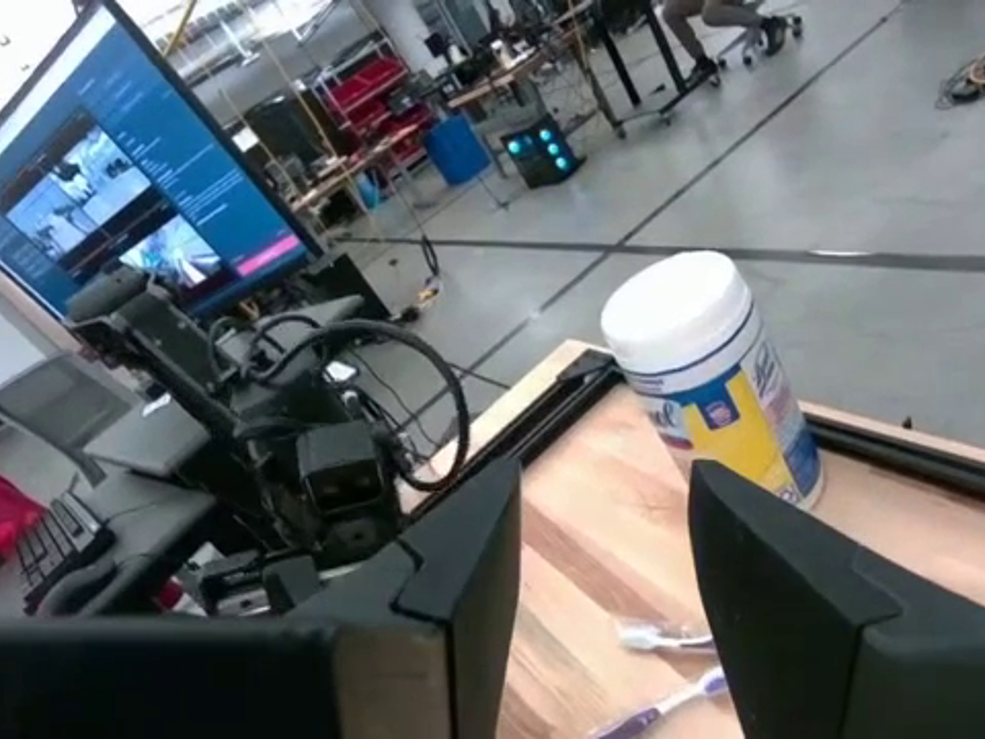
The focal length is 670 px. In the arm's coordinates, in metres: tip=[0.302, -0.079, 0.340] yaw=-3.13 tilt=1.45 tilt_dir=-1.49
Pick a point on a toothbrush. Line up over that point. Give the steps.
Toothbrush: pixel (708, 686)
Spot straight below the gripper: below the picture
Offset right in the picture ≈ -0.079 m
Offset up in the picture ≈ 0.213 m
Picture right, in the arm's axes = (cos(yaw), sin(yaw)) = (cos(-3.13), sin(-3.13)) = (-1.000, -0.012)
Picture up, in the arm's axes = (-sin(yaw), cos(yaw)) = (0.012, -1.000)
Move = offset right × picture right + offset up × picture up = -0.079 × (-1.000, -0.012) + 0.213 × (0.012, -1.000) = (0.082, -0.212) m
New position = tip + move = (0.302, -0.079) + (0.082, -0.212) = (0.384, -0.291) m
Length of the move = √(0.082² + (-0.212)²) = 0.227 m
Already lined up (within 0.02 m)? 0.227 ≥ 0.02, so no
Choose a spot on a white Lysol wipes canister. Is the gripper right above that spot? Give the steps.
White Lysol wipes canister: pixel (690, 345)
Spot straight below the gripper: below the picture
Offset right in the picture ≈ 0.012 m
Offset up in the picture ≈ 0.316 m
Picture right, in the arm's axes = (cos(yaw), sin(yaw)) = (cos(-3.13), sin(-3.13)) = (-1.000, -0.012)
Picture up, in the arm's axes = (-sin(yaw), cos(yaw)) = (0.012, -1.000)
Move = offset right × picture right + offset up × picture up = 0.012 × (-1.000, -0.012) + 0.316 × (0.012, -1.000) = (-0.008, -0.316) m
New position = tip + move = (0.302, -0.079) + (-0.008, -0.316) = (0.294, -0.395) m
Length of the move = √((-0.008)² + (-0.316)²) = 0.316 m
Lined up (within 0.02 m)? 0.316 ≥ 0.02, so no
